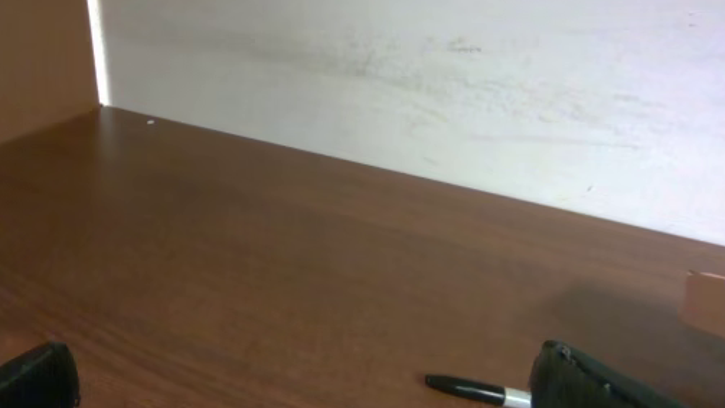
Question: Must the jaws be moved left so they line up with the marker at pixel <502, 397>? Yes or no?
Answer: No

Question: how far forward must the claw go to be level with the marker at pixel <502, 397>
Answer in centimeters.
Answer: 14.7

